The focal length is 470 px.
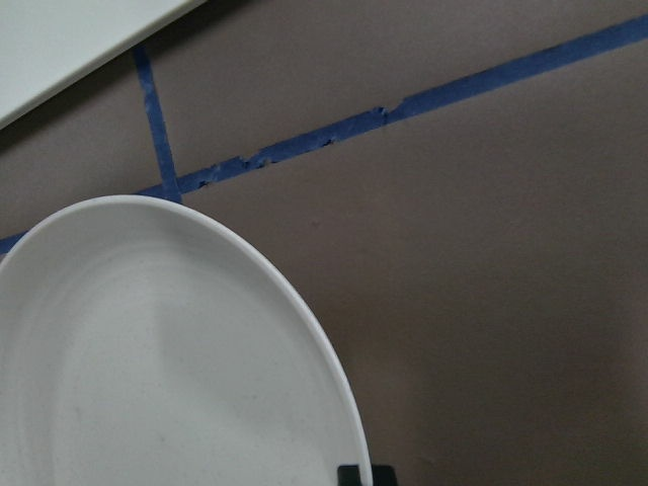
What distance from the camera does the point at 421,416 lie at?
22.4 cm

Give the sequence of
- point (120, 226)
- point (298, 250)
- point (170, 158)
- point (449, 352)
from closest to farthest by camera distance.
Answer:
1. point (120, 226)
2. point (449, 352)
3. point (298, 250)
4. point (170, 158)

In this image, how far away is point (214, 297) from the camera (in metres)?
0.196

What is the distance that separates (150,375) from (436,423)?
0.440 feet

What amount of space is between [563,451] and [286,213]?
169 mm

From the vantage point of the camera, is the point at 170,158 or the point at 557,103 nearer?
the point at 557,103

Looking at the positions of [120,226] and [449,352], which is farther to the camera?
[449,352]

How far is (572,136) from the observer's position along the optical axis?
202 millimetres

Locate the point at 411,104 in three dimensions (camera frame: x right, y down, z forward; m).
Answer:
(0.041, -0.065, 0.224)

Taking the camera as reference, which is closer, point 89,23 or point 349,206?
point 349,206

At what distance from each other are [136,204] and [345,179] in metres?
0.099

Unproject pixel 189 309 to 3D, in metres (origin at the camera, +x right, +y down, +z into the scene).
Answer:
(-0.058, 0.029, 0.199)

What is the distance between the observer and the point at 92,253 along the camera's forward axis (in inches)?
8.07

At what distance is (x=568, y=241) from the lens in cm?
20.3

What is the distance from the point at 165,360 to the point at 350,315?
0.293 ft

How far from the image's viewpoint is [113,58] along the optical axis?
11.01 inches

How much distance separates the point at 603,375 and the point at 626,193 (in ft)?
0.254

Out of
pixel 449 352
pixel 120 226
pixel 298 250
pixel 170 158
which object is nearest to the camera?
pixel 120 226

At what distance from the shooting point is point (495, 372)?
214mm

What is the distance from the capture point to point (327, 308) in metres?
0.239

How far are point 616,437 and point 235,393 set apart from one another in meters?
0.162

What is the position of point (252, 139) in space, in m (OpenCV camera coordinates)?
(-0.039, -0.055, 0.251)

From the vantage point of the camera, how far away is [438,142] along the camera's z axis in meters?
0.220
